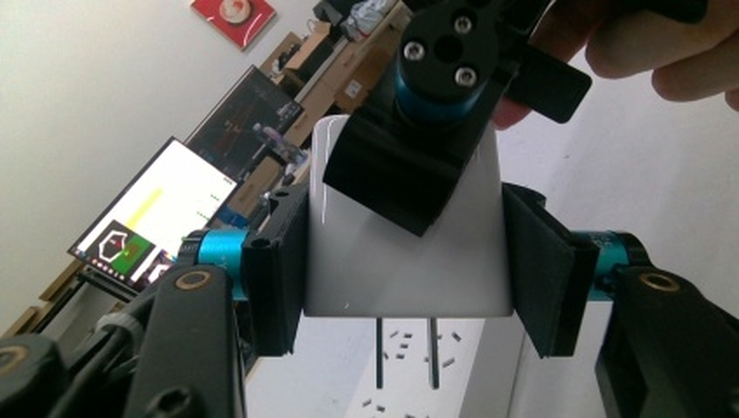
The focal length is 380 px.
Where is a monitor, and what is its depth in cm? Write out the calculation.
Location: (175, 194)
Edges: (102, 275), (206, 163)
Apparent span = √((206 − 102)² + (275 − 163)²) = 153 px
True span ≈ 60.5 cm
Depth = focal length × true span / apparent span = 380 × 60.5 / 153 = 150.3 cm
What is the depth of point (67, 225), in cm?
226.5
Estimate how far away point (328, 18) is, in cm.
239.1
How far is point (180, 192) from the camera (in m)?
1.62
